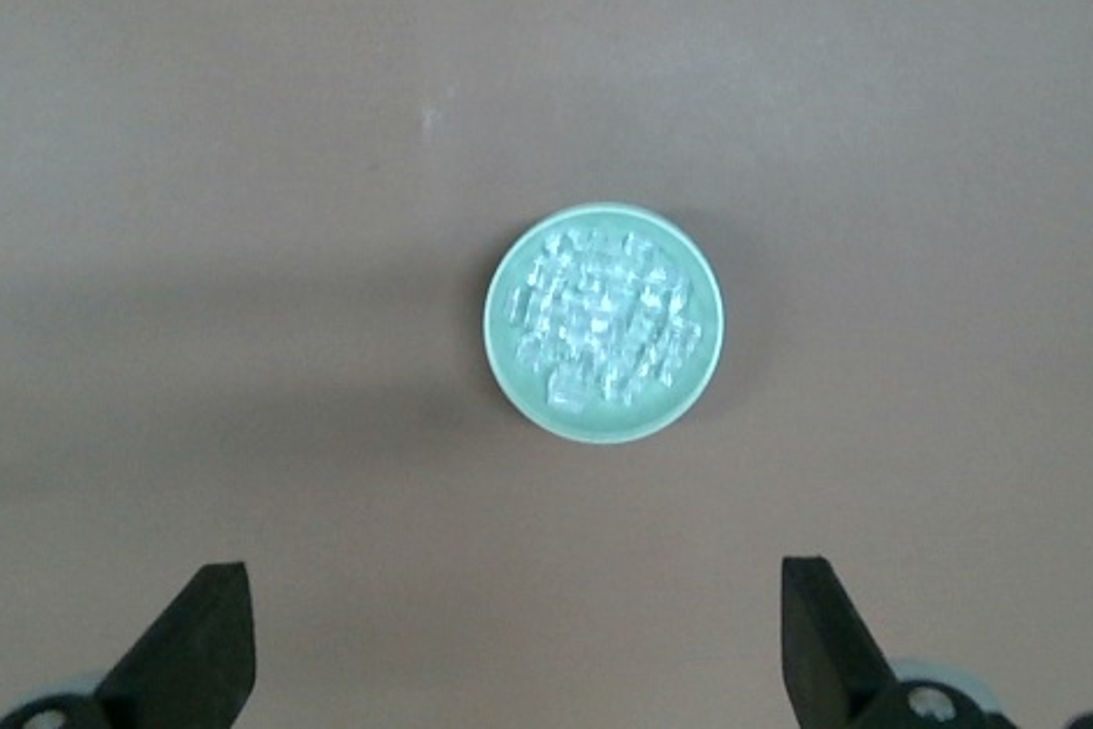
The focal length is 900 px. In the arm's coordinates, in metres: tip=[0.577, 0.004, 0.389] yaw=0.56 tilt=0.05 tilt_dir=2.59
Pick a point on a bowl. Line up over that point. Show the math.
Bowl: at (507, 358)
Going straight down, the gripper lands at: (565, 303)
Gap right in the picture ≈ -0.034 m
Gap up in the picture ≈ -0.030 m
Picture right, in the arm's axes = (cos(yaw), sin(yaw)) = (cos(0.56), sin(0.56)) = (0.847, 0.531)
Picture up, in the arm's axes = (-sin(yaw), cos(yaw)) = (-0.531, 0.847)
Move = gap right · picture right + gap up · picture up = -0.034 · (0.847, 0.531) + (-0.030) · (-0.531, 0.847) = (-0.013, -0.043) m
Target = tip + move = (0.577, 0.004) + (-0.013, -0.043) = (0.564, -0.039) m
Distance to move = √((-0.013)² + (-0.043)²) = 0.045 m
Lined up before the move (within 0.02 m)? 0.045 ≥ 0.02, so no
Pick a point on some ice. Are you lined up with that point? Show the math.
Ice: at (599, 312)
Going straight down, the gripper lands at: (565, 303)
Gap right in the picture ≈ 0.021 m
Gap up in the picture ≈ -0.006 m
Picture right, in the arm's axes = (cos(yaw), sin(yaw)) = (cos(0.56), sin(0.56)) = (0.847, 0.531)
Picture up, in the arm's axes = (-sin(yaw), cos(yaw)) = (-0.531, 0.847)
Move = gap right · picture right + gap up · picture up = 0.021 · (0.847, 0.531) + (-0.006) · (-0.531, 0.847) = (0.021, 0.006) m
Target = tip + move = (0.577, 0.004) + (0.021, 0.006) = (0.598, 0.010) m
Distance to move = √(0.021² + 0.006²) = 0.022 m
Lined up (within 0.02 m)? 0.022 ≥ 0.02, so no
